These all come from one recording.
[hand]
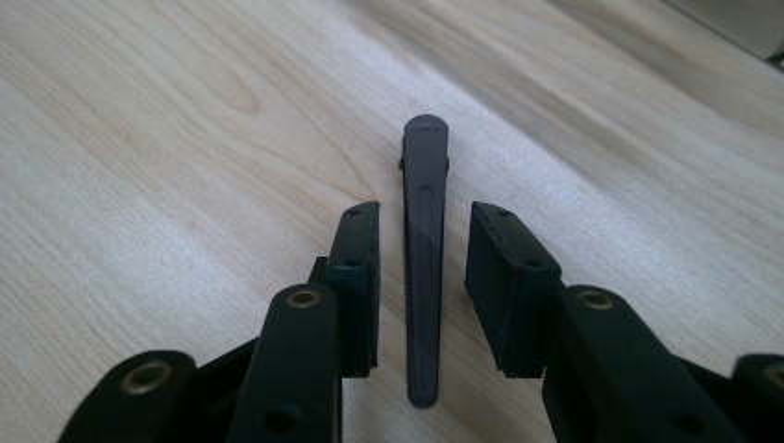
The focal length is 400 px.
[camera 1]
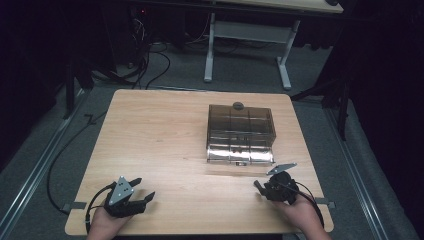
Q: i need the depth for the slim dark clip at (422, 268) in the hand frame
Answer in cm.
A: The slim dark clip at (422, 268) in the hand frame sits about 11.0 cm away.
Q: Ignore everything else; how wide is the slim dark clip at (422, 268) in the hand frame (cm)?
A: Roughly 1.0 cm.
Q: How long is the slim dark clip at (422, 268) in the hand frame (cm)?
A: About 7.5 cm, I think.
